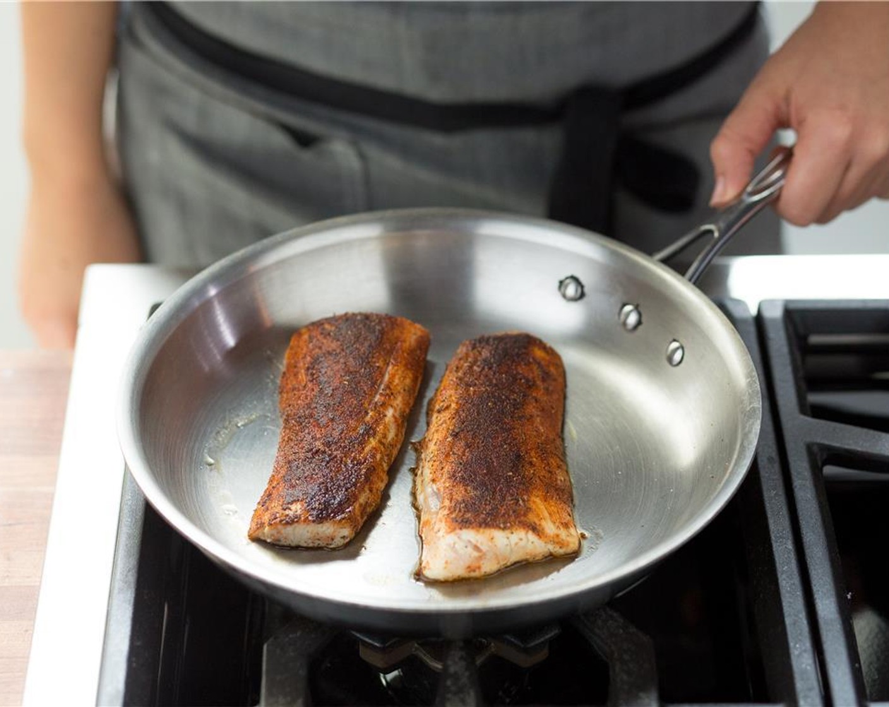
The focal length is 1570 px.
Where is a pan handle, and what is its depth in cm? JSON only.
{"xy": [732, 215], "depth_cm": 81.8}
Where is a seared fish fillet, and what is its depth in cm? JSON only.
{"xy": [495, 461], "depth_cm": 73.2}
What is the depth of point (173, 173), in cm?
102.2
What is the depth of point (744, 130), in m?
0.861
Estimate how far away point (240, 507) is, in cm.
73.4
